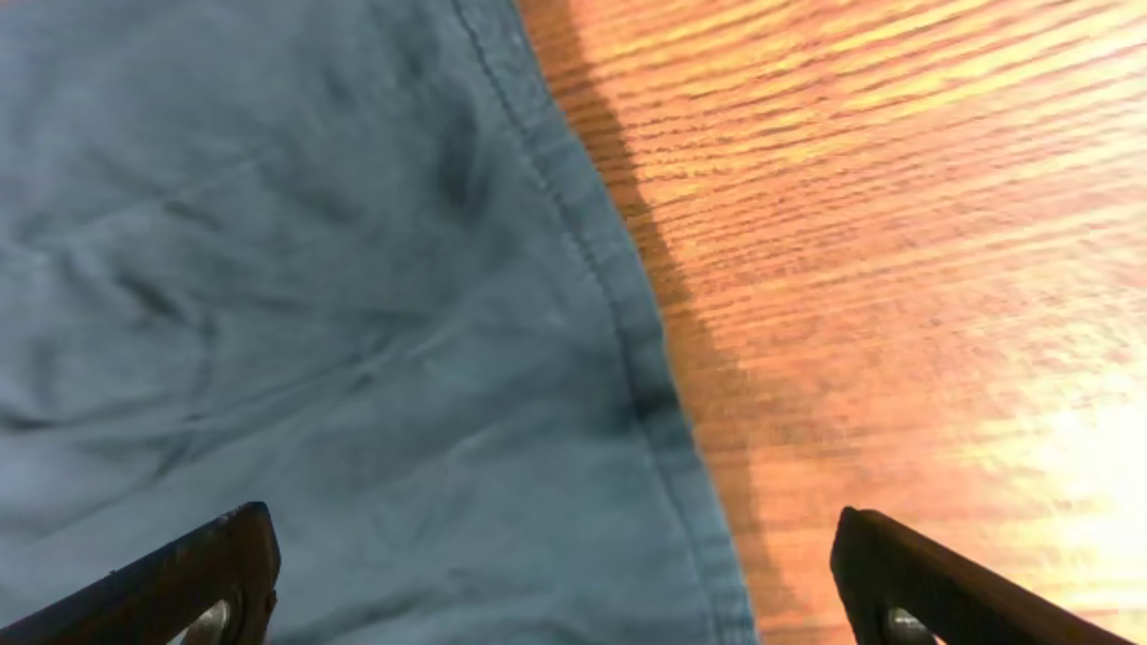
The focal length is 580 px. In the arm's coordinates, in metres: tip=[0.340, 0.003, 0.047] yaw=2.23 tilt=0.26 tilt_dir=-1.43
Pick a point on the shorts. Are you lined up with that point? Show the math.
Shorts: pixel (619, 323)
Where the gripper would land: (621, 386)
Gap right in the image ≈ -0.002 m
Gap up in the image ≈ 0.018 m
Image right, in the arm's axes = (cos(yaw), sin(yaw)) = (cos(2.23), sin(2.23)) = (-0.612, 0.790)
Image up, in the arm's axes = (-sin(yaw), cos(yaw)) = (-0.790, -0.612)
Move = gap right × image right + gap up × image up = -0.002 × (-0.612, 0.790) + 0.018 × (-0.790, -0.612) = (-0.013, -0.013) m
New position = tip + move = (0.340, 0.003) + (-0.013, -0.013) = (0.327, -0.010) m
Distance to move = √((-0.013)² + (-0.013)²) = 0.018 m
Lined up (within 0.02 m)? 0.018 < 0.02, so yes
